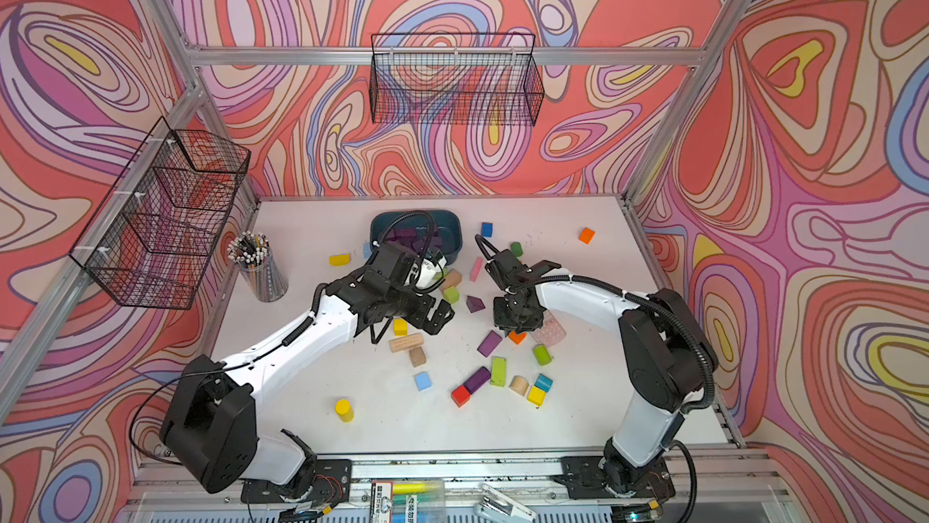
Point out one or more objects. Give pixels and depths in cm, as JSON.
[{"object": "purple brick", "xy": [492, 340], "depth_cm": 92.6}, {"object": "purple long brick", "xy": [482, 374], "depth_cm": 86.1}, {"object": "pen holder cup", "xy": [251, 253], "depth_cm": 86.7}, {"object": "yellow small cube", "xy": [536, 396], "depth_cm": 84.6}, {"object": "natural wood cylinder", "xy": [519, 384], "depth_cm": 86.1}, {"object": "teal small cube", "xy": [545, 383], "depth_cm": 84.5}]
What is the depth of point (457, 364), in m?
0.897
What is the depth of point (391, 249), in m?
0.642
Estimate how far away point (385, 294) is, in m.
0.632
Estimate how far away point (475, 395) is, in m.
0.854
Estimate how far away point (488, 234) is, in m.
1.119
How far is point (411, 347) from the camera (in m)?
0.911
